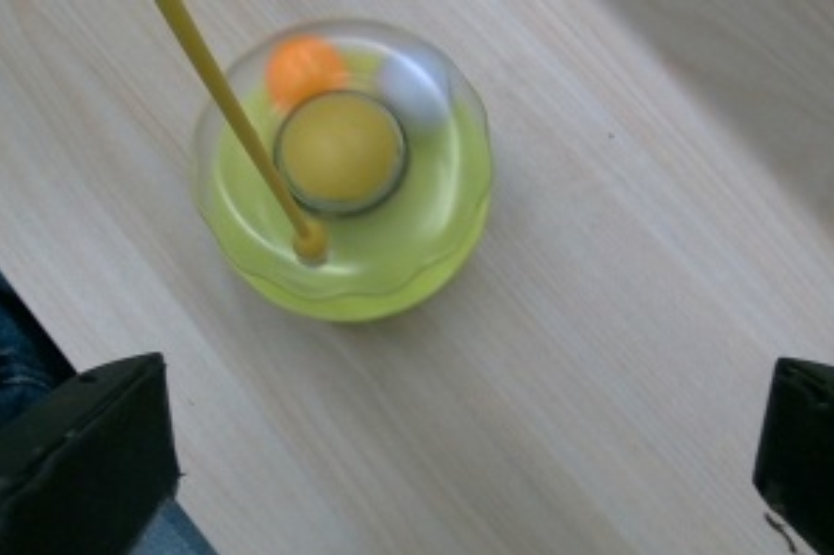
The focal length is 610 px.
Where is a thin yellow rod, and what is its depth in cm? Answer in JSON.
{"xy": [308, 232], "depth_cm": 16.2}
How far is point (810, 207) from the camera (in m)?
0.22
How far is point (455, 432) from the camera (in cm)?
21.0
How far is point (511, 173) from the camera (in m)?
0.22
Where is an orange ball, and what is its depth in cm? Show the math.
Position in the image: (305, 69)
Edge pixels: (268, 83), (338, 53)
Span in pixels = √((338 - 268)² + (83 - 53)²) = 76 px
Physical span ≈ 2.1 cm
Depth = focal length · physical span / span in pixels = 610 · 2.1 / 76 = 16.9 cm
